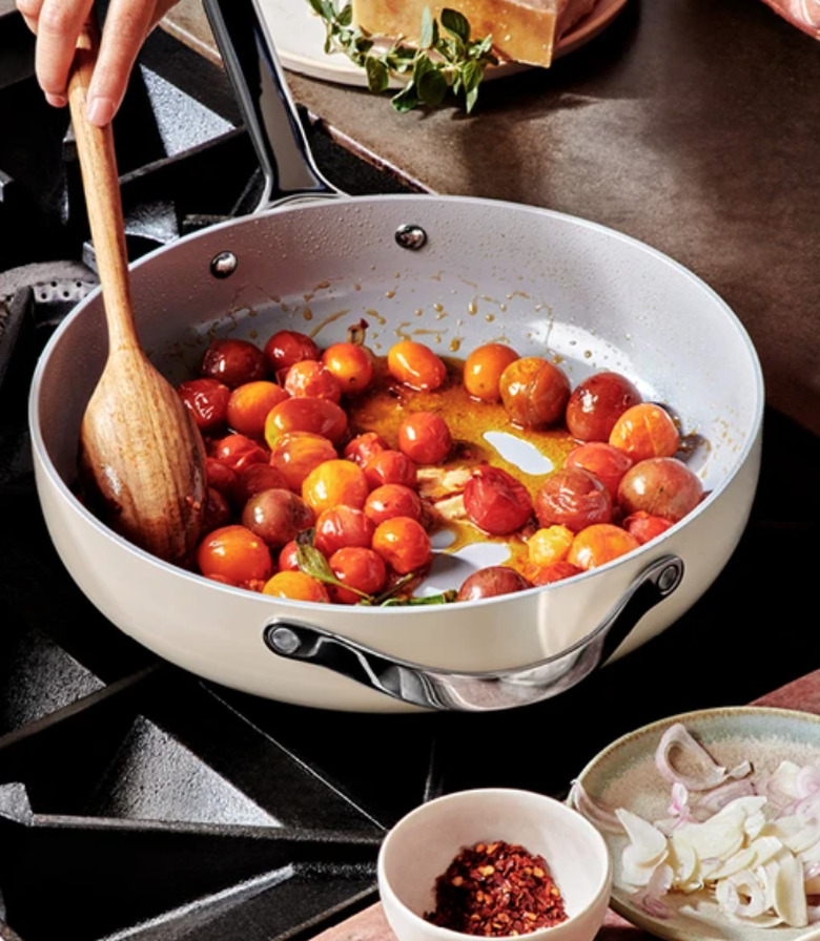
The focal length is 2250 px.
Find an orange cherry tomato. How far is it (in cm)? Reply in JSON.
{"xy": [306, 419], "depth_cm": 90.7}
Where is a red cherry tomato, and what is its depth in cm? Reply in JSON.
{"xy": [572, 500], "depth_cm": 85.0}
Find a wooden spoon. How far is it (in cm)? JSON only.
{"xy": [127, 387], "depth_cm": 82.3}
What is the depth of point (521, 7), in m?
1.089
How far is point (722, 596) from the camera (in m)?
0.867
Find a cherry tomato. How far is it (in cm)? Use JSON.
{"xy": [660, 488], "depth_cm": 85.6}
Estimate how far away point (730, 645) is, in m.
0.847
